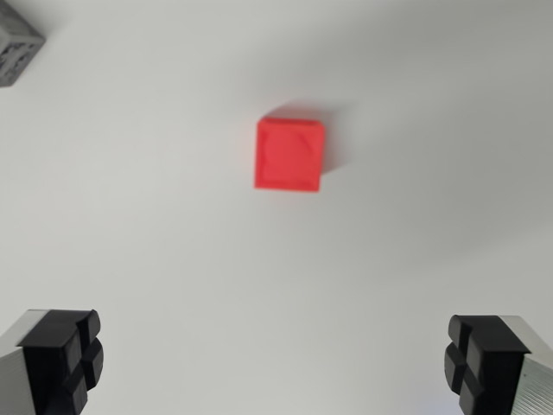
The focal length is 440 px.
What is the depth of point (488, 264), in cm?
42.8
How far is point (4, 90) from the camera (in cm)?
38.6
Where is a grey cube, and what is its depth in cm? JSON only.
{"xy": [22, 41], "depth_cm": 34.5}
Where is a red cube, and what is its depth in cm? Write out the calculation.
Position in the image: (290, 144)
Endpoints: (256, 152), (321, 156)
Apparent span = √((321 − 256)² + (156 − 152)²) = 65 px
Real span ≈ 5.2 cm
Distance = focal length × real span / apparent span = 440 × 5.2 / 65 = 35.2 cm
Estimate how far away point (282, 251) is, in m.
0.427
